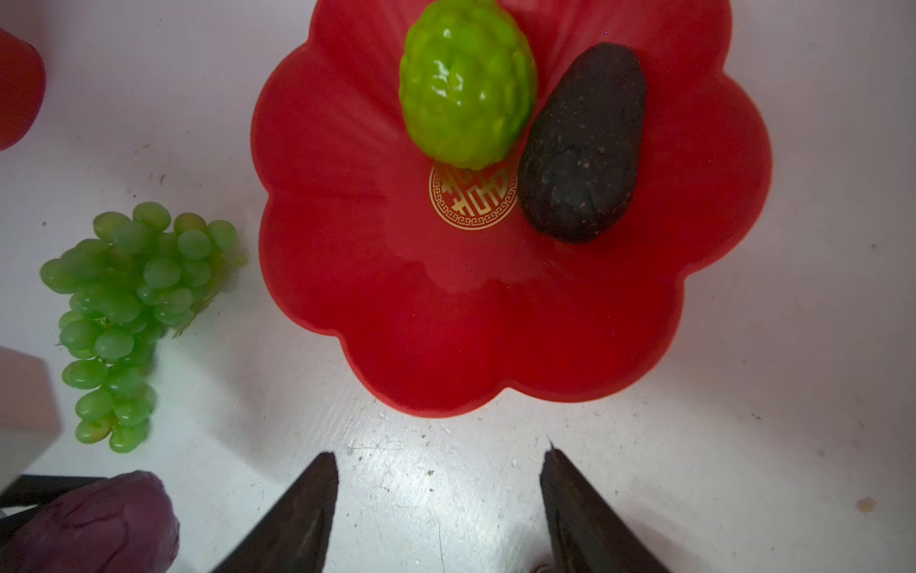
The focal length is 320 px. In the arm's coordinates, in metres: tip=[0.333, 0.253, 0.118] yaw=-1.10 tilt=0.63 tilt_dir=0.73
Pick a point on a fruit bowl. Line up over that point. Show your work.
Fruit bowl: at (408, 263)
Spot straight below the gripper: (476, 400)
Error right in the picture ~ -0.045 m
Error up in the picture ~ 0.080 m
Picture right, in the arm's axes = (cos(yaw), sin(yaw)) = (cos(-1.10), sin(-1.10)) = (0.454, -0.891)
Picture up, in the arm's axes = (-sin(yaw), cos(yaw)) = (0.891, 0.454)
Move = error right * picture right + error up * picture up = -0.045 * (0.454, -0.891) + 0.080 * (0.891, 0.454) = (0.051, 0.076) m
Goal = tip + move = (0.333, 0.253) + (0.051, 0.076) = (0.384, 0.329) m
Distance to move = sqrt(0.051**2 + 0.076**2) = 0.092 m
Lined up before the move (within 0.02 m)? 0.092 >= 0.02, so no
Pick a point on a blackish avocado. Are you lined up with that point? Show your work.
Blackish avocado: at (580, 160)
Spot straight below the gripper: (476, 400)
Error right in the picture ~ 0.052 m
Error up in the picture ~ 0.111 m
Picture right, in the arm's axes = (cos(yaw), sin(yaw)) = (cos(-1.10), sin(-1.10)) = (0.454, -0.891)
Picture up, in the arm's axes = (-sin(yaw), cos(yaw)) = (0.891, 0.454)
Move = error right * picture right + error up * picture up = 0.052 * (0.454, -0.891) + 0.111 * (0.891, 0.454) = (0.123, 0.004) m
Goal = tip + move = (0.333, 0.253) + (0.123, 0.004) = (0.456, 0.257) m
Distance to move = sqrt(0.123**2 + 0.004**2) = 0.123 m
Lined up (within 0.02 m)? 0.123 >= 0.02, so no
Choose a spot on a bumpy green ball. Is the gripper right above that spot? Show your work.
Bumpy green ball: at (469, 70)
Spot straight below the gripper: (476, 400)
Error right in the picture ~ 0.002 m
Error up in the picture ~ 0.156 m
Picture right, in the arm's axes = (cos(yaw), sin(yaw)) = (cos(-1.10), sin(-1.10)) = (0.454, -0.891)
Picture up, in the arm's axes = (-sin(yaw), cos(yaw)) = (0.891, 0.454)
Move = error right * picture right + error up * picture up = 0.002 * (0.454, -0.891) + 0.156 * (0.891, 0.454) = (0.140, 0.069) m
Goal = tip + move = (0.333, 0.253) + (0.140, 0.069) = (0.473, 0.322) m
Distance to move = sqrt(0.140**2 + 0.069**2) = 0.156 m
Lined up (within 0.02 m)? 0.156 >= 0.02, so no
